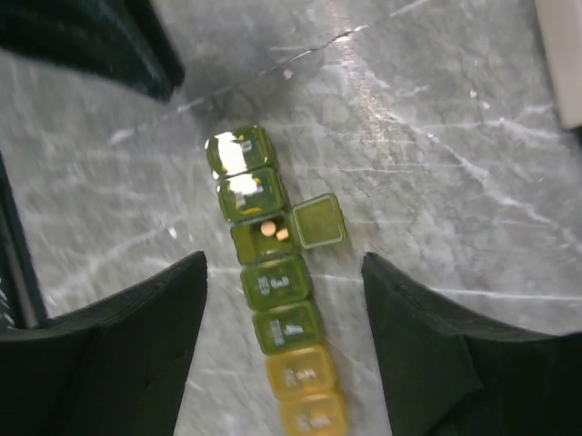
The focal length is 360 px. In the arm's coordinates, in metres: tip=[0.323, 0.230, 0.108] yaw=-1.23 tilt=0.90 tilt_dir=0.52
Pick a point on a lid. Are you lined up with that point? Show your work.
Lid: at (317, 222)
Spot straight below the gripper: (314, 247)
Gap right in the image ≈ 0.003 m
Gap up in the image ≈ 0.016 m
Image right, in the arm's axes = (cos(yaw), sin(yaw)) = (cos(-1.23), sin(-1.23)) = (0.334, -0.942)
Image up, in the arm's axes = (-sin(yaw), cos(yaw)) = (0.942, 0.334)
Move = gap right · image right + gap up · image up = 0.003 · (0.334, -0.942) + 0.016 · (0.942, 0.334) = (0.016, 0.003) m
Target = tip + move = (0.323, 0.230) + (0.016, 0.003) = (0.339, 0.233) m
Distance to move = √(0.016² + 0.003²) = 0.016 m
Lined up (within 0.02 m)? 0.016 < 0.02, so yes
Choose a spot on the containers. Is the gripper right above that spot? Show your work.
Containers: at (273, 281)
Spot straight below the gripper: (314, 247)
Gap right in the image ≈ -0.028 m
Gap up in the image ≈ -0.022 m
Image right, in the arm's axes = (cos(yaw), sin(yaw)) = (cos(-1.23), sin(-1.23)) = (0.334, -0.942)
Image up, in the arm's axes = (-sin(yaw), cos(yaw)) = (0.942, 0.334)
Move = gap right · image right + gap up · image up = -0.028 · (0.334, -0.942) + (-0.022) · (0.942, 0.334) = (-0.030, 0.019) m
Target = tip + move = (0.323, 0.230) + (-0.030, 0.019) = (0.293, 0.249) m
Distance to move = √((-0.030)² + 0.019²) = 0.036 m
Lined up (within 0.02 m)? 0.036 ≥ 0.02, so no
